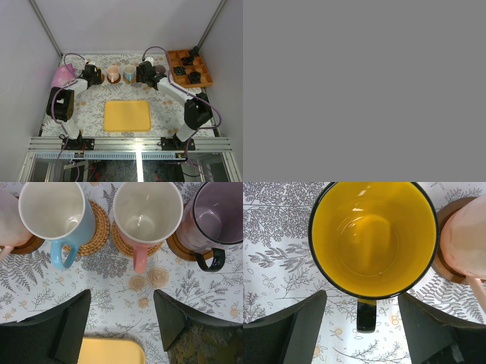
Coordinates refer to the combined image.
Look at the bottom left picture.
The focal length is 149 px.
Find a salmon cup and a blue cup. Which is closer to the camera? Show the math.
Salmon cup: at (146, 212), depth ≈ 25.5 cm
Blue cup: at (51, 208), depth ≈ 22.5 cm
Comparison: 22.5 < 25.5
Answer: blue cup
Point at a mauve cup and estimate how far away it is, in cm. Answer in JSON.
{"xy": [218, 213], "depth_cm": 25.2}
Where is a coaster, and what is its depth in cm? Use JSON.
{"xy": [118, 240], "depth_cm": 27.6}
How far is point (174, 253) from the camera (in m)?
0.28
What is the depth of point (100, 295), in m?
0.28
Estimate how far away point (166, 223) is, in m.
0.21
